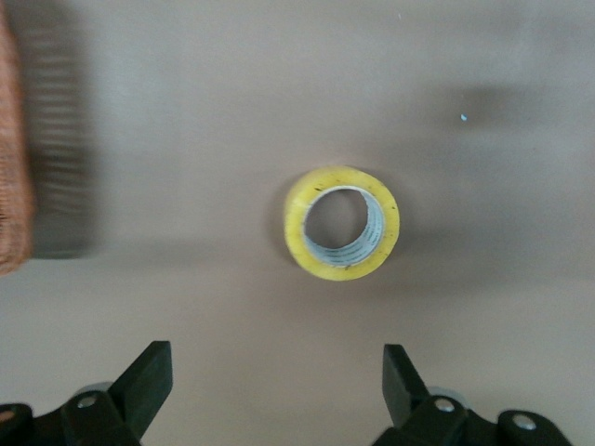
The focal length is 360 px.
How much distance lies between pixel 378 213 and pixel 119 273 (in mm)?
278

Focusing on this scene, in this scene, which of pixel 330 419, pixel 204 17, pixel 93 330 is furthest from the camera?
pixel 330 419

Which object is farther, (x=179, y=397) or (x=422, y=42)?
(x=179, y=397)

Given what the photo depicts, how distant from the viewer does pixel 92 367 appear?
1.343 feet

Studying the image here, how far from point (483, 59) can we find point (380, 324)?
0.305 meters

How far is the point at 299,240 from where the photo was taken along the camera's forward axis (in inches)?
13.64

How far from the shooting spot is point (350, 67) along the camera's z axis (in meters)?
0.347

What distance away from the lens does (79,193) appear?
35.3cm

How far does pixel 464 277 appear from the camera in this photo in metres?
0.420

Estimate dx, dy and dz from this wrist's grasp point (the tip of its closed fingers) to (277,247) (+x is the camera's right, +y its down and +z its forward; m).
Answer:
(-0.014, -0.040, 0.227)

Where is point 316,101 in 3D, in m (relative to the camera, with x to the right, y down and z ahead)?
(0.016, -0.123, 0.353)

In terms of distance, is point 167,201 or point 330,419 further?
point 330,419

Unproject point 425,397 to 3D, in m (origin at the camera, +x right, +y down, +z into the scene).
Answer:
(0.039, 0.054, 0.113)

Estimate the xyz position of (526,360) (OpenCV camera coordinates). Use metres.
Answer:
(0.290, 0.172, 0.458)

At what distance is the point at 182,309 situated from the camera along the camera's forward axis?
0.400 m

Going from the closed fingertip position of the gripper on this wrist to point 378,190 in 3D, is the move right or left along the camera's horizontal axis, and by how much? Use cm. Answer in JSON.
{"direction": "right", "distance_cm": 8.4}

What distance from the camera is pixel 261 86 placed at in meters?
0.345

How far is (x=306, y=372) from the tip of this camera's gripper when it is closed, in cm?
29.6

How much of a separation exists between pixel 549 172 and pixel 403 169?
167mm

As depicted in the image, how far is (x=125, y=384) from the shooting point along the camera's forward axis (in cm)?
11.7

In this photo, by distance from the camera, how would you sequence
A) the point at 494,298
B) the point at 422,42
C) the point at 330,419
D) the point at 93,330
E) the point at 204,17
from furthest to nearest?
the point at 330,419, the point at 494,298, the point at 93,330, the point at 422,42, the point at 204,17

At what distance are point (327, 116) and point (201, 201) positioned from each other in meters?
0.154

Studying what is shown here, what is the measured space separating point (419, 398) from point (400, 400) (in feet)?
0.043

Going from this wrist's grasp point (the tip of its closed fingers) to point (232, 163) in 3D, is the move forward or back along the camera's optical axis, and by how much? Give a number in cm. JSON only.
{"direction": "forward", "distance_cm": 19.8}

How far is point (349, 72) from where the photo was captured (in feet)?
1.143

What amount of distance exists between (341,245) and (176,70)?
24.1cm

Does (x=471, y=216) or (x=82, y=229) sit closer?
(x=82, y=229)
